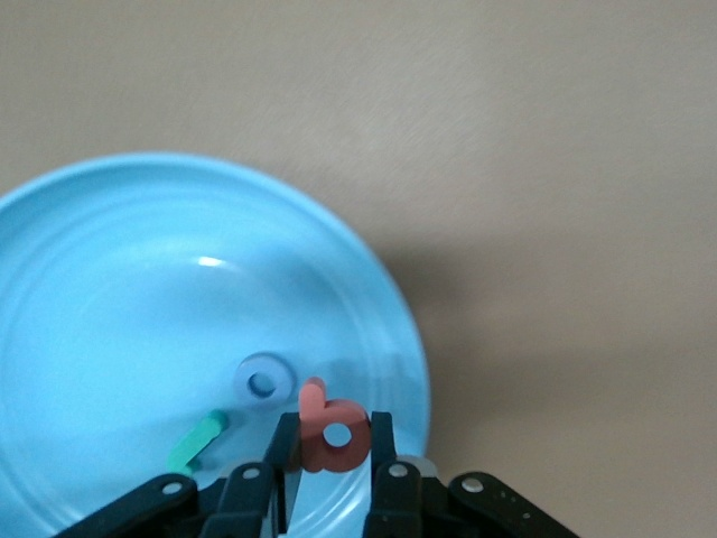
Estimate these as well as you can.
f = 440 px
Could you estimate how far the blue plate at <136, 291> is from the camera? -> ~6.9 in
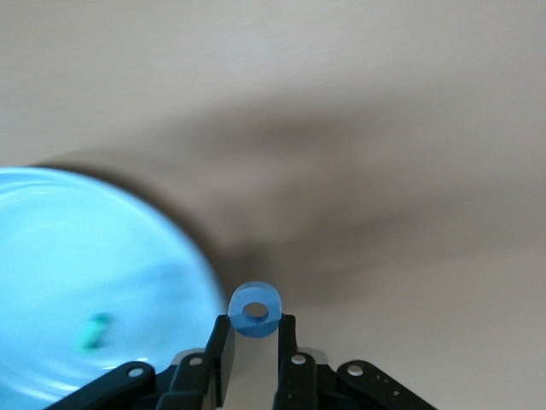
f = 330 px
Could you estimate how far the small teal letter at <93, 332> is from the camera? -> ~8.6 in
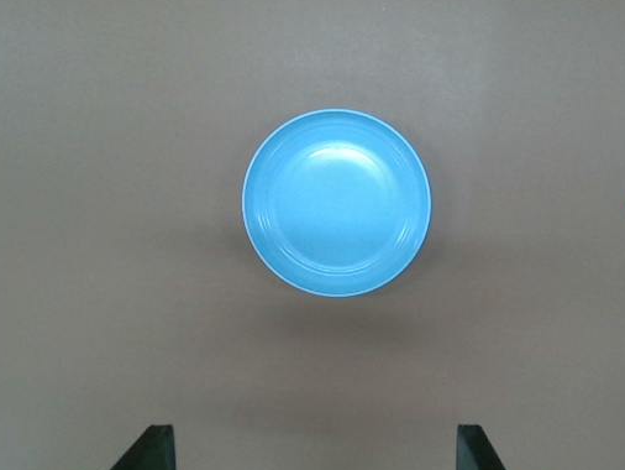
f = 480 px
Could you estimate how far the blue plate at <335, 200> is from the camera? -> ~20.5 in
